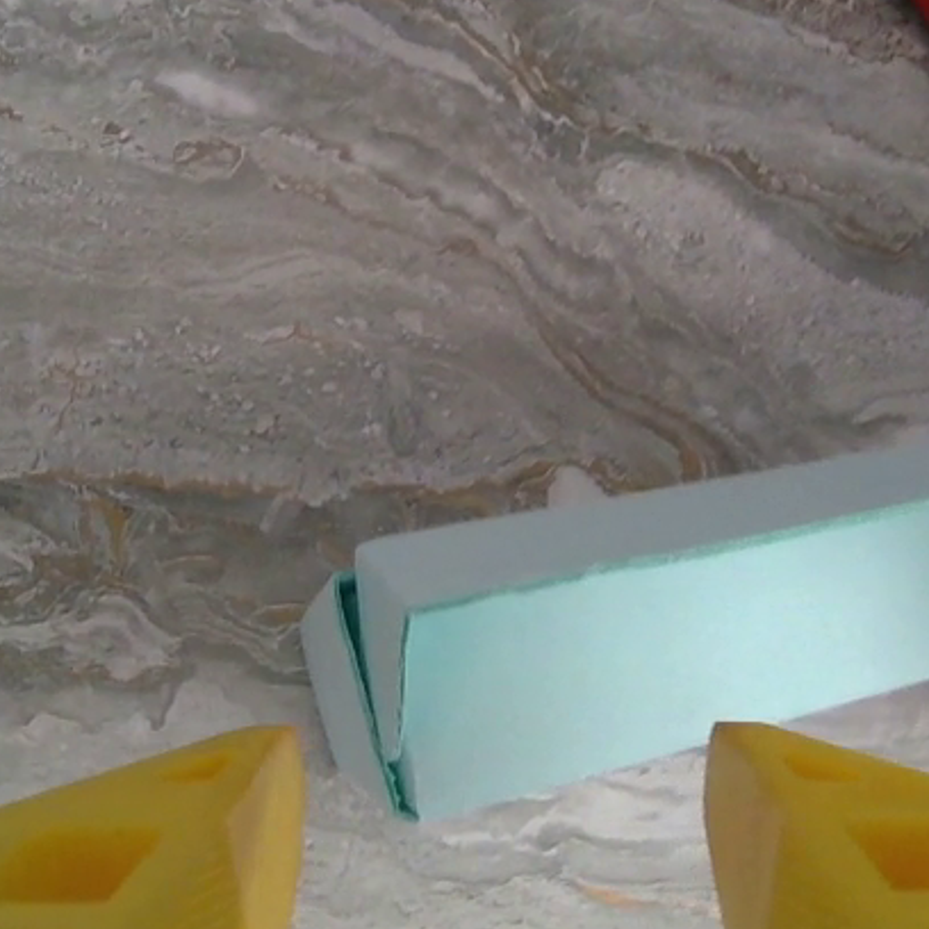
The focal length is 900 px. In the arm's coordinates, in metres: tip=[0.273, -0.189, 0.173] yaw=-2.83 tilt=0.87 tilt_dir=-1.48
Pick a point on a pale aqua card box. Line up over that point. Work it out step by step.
Pale aqua card box: at (511, 656)
Spot straight below the gripper: (416, 789)
Error right in the picture: about 0.013 m
Error up in the picture: about 0.021 m
Picture right, in the arm's axes = (cos(yaw), sin(yaw)) = (cos(-2.83), sin(-2.83)) = (-0.952, -0.307)
Picture up, in the arm's axes = (-sin(yaw), cos(yaw)) = (0.307, -0.952)
Move = error right * picture right + error up * picture up = 0.013 * (-0.952, -0.307) + 0.021 * (0.307, -0.952) = (-0.006, -0.024) m
Goal = tip + move = (0.273, -0.189) + (-0.006, -0.024) = (0.267, -0.213) m
Length of the move = sqrt((-0.006)^2 + (-0.024)^2) = 0.025 m
Lined up to begin with (within 0.02 m)? 0.025 >= 0.02, so no
